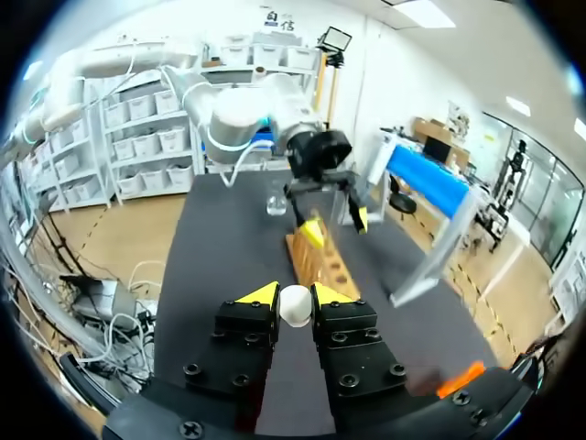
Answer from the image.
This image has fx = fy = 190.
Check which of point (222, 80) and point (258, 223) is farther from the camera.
Point (222, 80)
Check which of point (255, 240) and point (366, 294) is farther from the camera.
Point (255, 240)
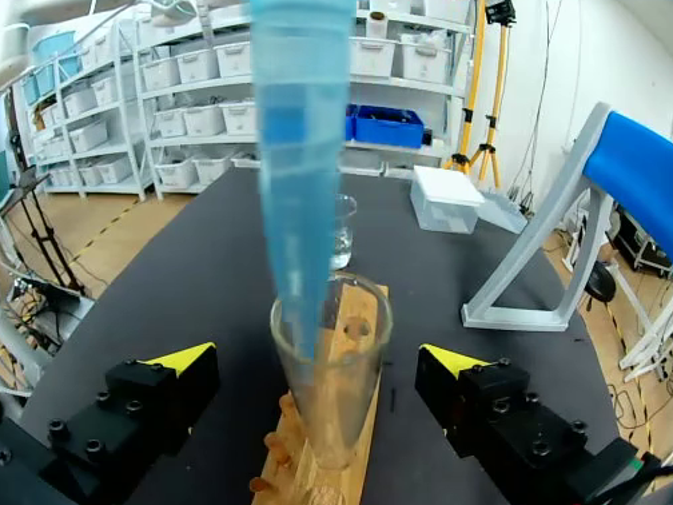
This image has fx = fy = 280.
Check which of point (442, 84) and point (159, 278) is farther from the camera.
Point (442, 84)
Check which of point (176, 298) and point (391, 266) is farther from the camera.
Point (391, 266)
